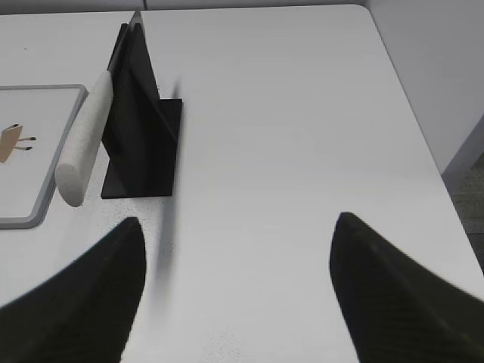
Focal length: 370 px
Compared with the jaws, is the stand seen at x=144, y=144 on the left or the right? left
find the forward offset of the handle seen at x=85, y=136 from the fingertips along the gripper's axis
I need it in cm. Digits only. 15.9
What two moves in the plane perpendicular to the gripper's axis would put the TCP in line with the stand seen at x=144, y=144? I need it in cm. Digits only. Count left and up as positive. 10.0, -7.2
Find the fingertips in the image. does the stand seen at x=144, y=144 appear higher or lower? higher
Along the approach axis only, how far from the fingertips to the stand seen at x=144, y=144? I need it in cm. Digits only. 28.6
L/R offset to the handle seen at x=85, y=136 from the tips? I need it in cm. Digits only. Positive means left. 10.9
